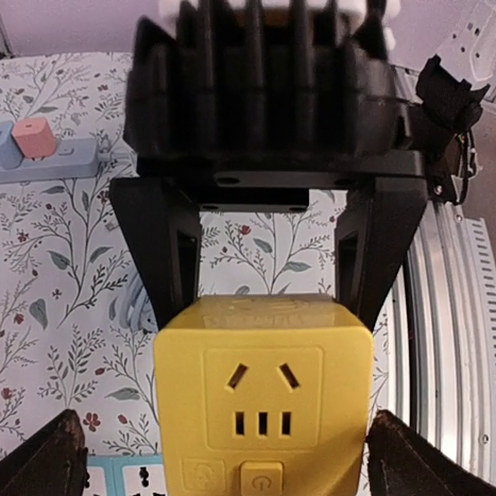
Prompt: If the yellow adapter were picked up and set down right beside the pink plug, would it have moved mostly toward the camera or away from the camera?
Response: away from the camera

Prompt: Seen from the wrist camera, if the pink plug were carried over to a box held by the gripper, which way would the pink plug move, left or right?
Response: right

Prompt: With y pointing up, when moving the mouse from the button near 260,477 to the yellow adapter, is the vertical offset negative or positive?
Response: positive

Prompt: Slicing the image top to bottom at a point between the pink plug and the button near 260,477, would the button near 260,477 be in the right or left half?
Response: right

